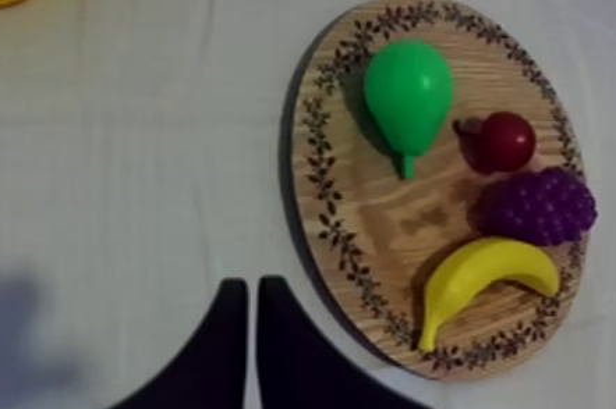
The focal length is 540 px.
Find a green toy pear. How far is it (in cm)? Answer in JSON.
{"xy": [409, 79], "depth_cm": 36.3}
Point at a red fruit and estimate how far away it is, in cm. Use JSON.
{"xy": [506, 139], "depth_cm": 39.3}
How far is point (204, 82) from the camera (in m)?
0.371
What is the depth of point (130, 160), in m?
0.342
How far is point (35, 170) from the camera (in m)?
0.322
